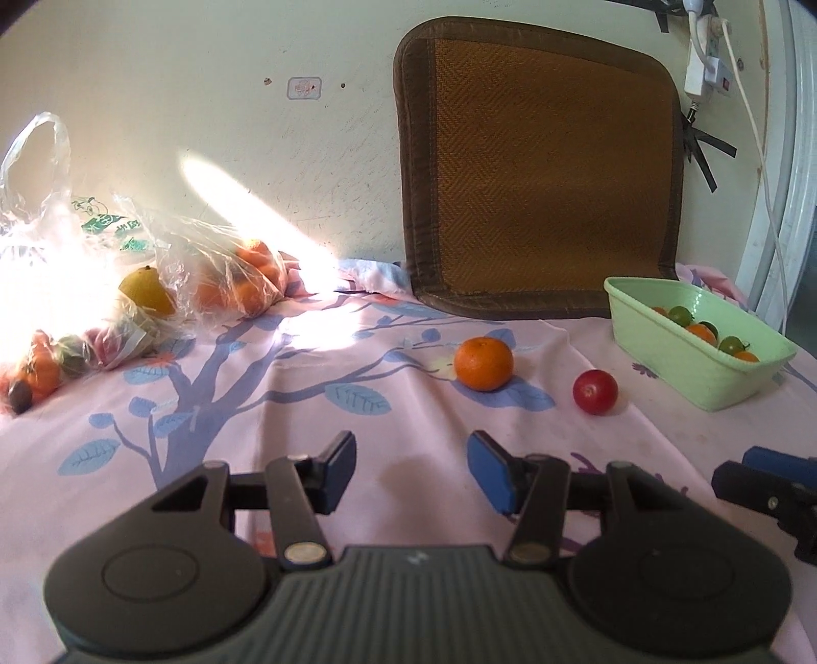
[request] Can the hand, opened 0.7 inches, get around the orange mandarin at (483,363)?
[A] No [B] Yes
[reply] [A]
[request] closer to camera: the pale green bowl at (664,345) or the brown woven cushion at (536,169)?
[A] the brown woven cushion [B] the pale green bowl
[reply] [B]
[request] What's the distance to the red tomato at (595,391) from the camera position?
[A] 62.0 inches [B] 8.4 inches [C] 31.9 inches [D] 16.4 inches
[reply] [B]
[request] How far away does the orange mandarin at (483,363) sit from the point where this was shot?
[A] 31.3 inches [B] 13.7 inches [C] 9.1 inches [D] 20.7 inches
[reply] [C]
